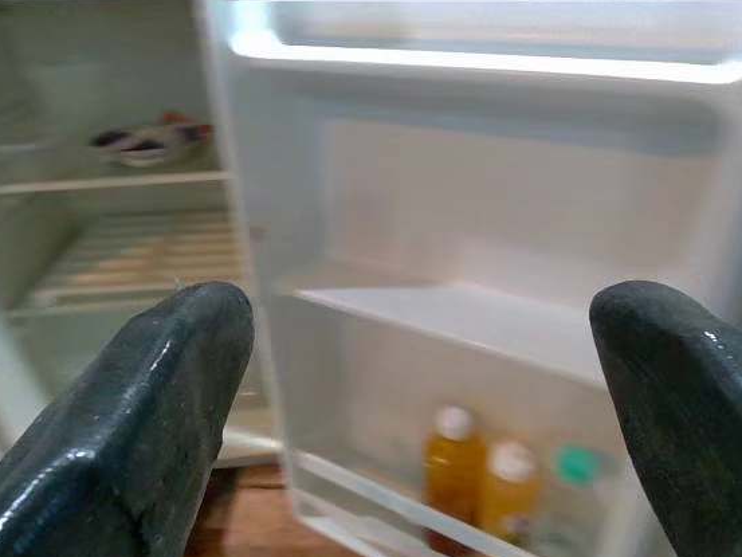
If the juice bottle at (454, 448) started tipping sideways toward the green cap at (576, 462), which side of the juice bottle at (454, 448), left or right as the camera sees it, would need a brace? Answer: Right.
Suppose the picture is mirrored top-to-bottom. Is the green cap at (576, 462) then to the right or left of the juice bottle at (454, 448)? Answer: Right.
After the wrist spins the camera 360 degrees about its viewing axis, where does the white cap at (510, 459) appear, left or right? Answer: Right.
